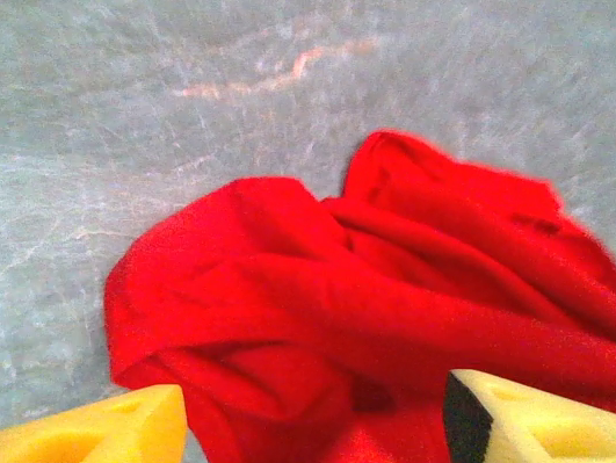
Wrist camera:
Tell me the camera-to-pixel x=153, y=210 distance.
11.9 in
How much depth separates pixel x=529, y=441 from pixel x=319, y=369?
8.1 in
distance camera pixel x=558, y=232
15.3 in
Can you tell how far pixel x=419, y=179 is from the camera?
14.3 in
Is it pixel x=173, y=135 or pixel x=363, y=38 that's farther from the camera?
pixel x=363, y=38
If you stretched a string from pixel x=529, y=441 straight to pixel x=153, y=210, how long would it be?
10.8 in
